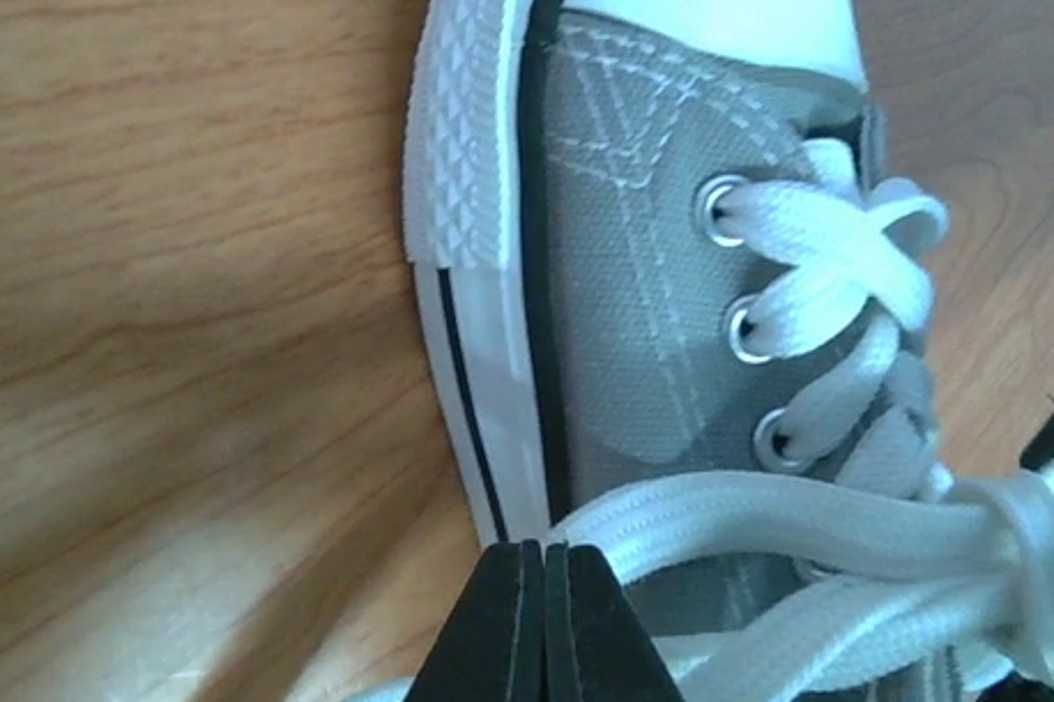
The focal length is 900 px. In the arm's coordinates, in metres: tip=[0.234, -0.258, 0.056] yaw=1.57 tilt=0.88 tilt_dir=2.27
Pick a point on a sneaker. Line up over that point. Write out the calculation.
Sneaker: at (663, 235)
Where the gripper would land: (336, 537)
Gap right in the image ≈ 0.022 m
Gap up in the image ≈ 0.041 m
Image right, in the arm's axes = (cos(yaw), sin(yaw)) = (cos(1.57), sin(1.57)) = (0.001, 1.000)
Image up, in the arm's axes = (-sin(yaw), cos(yaw)) = (-1.000, 0.001)
Move = gap right * image right + gap up * image up = 0.022 * (0.001, 1.000) + 0.041 * (-1.000, 0.001) = (-0.041, 0.022) m
Target = tip + move = (0.234, -0.258) + (-0.041, 0.022) = (0.193, -0.236) m
Distance to move = sqrt((-0.041)^2 + 0.022^2) = 0.047 m
Lined up before the move (within 0.02 m)? 0.047 >= 0.02, so no
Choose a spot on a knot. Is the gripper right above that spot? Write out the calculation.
Knot: at (1045, 565)
Where the gripper would land: (336, 537)
Gap right in the image ≈ 0.042 m
Gap up in the image ≈ 0.003 m
Image right, in the arm's axes = (cos(yaw), sin(yaw)) = (cos(1.57), sin(1.57)) = (0.001, 1.000)
Image up, in the arm's axes = (-sin(yaw), cos(yaw)) = (-1.000, 0.001)
Move = gap right * image right + gap up * image up = 0.042 * (0.001, 1.000) + 0.003 * (-1.000, 0.001) = (-0.003, 0.042) m
Target = tip + move = (0.234, -0.258) + (-0.003, 0.042) = (0.231, -0.216) m
Distance to move = sqrt((-0.003)^2 + 0.042^2) = 0.042 m
Lined up (within 0.02 m)? 0.042 >= 0.02, so no
